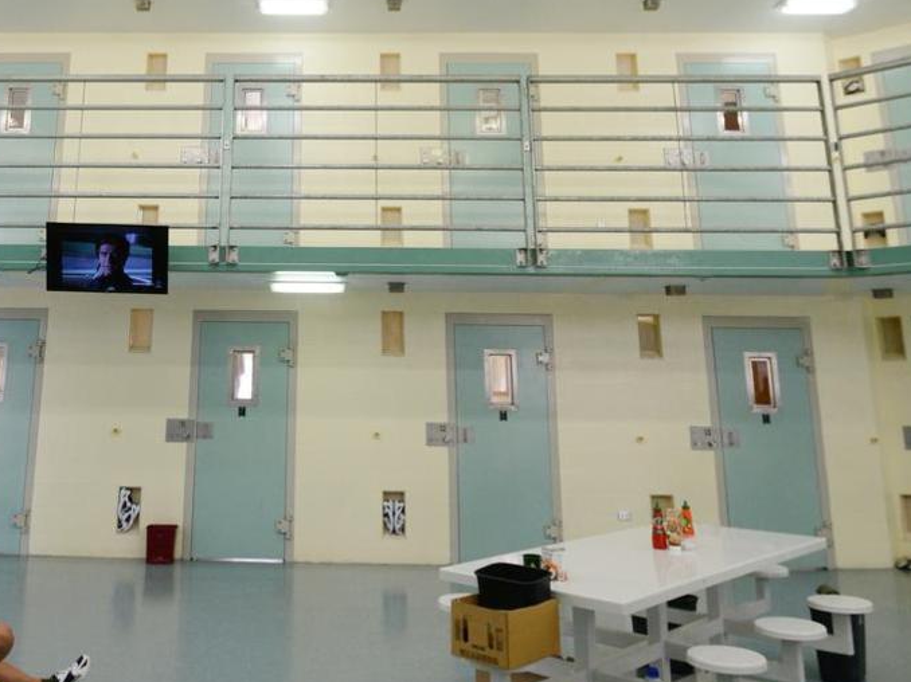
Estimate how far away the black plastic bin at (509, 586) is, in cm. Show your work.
Edge pixels: (475, 594), (553, 594)
Physical size: about 32.8 cm
Size in pixels = 553 - 475 = 78 px
Focal length: about 710 px
Depth = focal length * physical size / size in pixels = 710 * 32.8 / 78 = 298.6 cm
